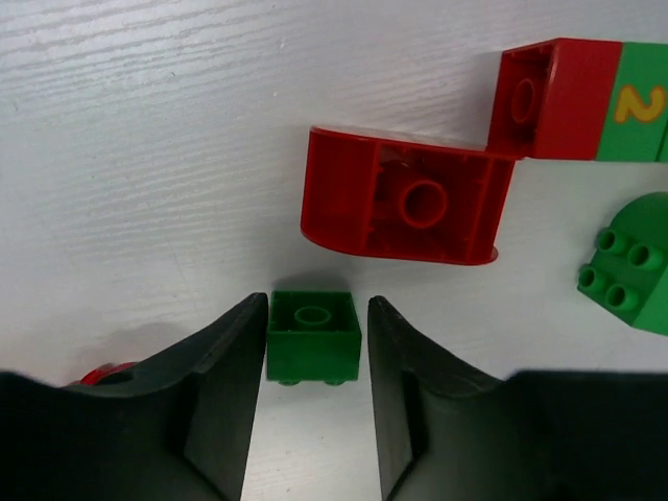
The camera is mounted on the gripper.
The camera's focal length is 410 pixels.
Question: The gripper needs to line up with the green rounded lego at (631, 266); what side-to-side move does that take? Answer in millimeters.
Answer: 109 millimeters to the right

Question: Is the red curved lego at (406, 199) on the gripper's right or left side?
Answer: right

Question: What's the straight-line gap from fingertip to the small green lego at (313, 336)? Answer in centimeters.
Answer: 2.0 centimeters

